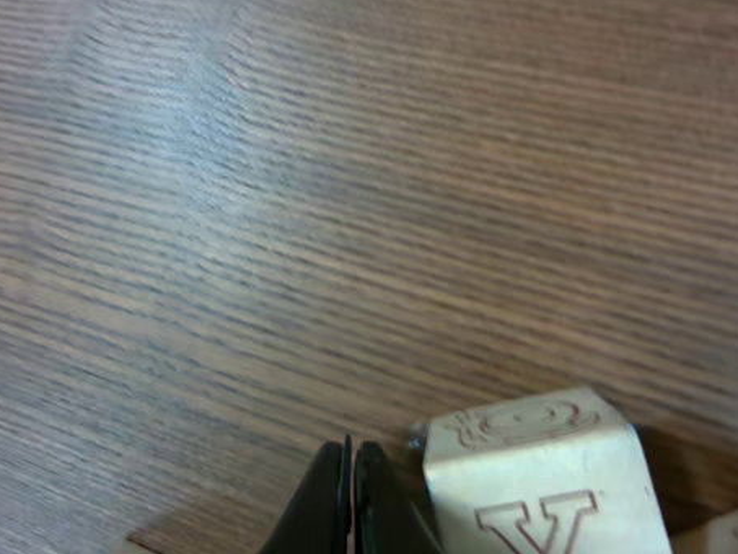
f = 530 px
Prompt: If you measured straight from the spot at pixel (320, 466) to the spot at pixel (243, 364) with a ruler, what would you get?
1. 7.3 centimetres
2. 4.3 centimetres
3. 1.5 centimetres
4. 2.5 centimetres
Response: 2. 4.3 centimetres

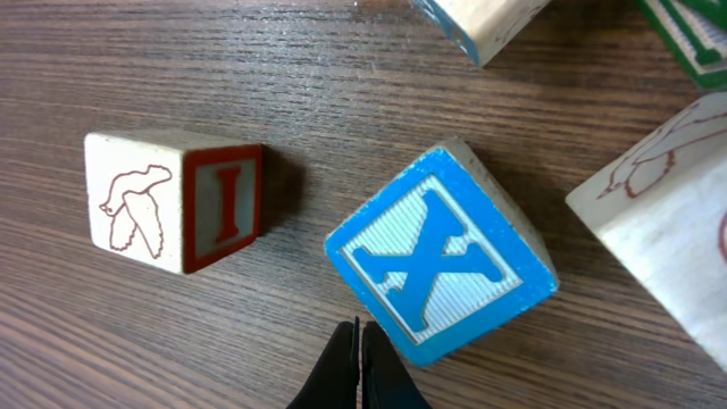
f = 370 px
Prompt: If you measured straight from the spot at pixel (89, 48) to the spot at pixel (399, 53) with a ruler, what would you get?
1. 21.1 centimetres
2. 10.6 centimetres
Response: 2. 10.6 centimetres

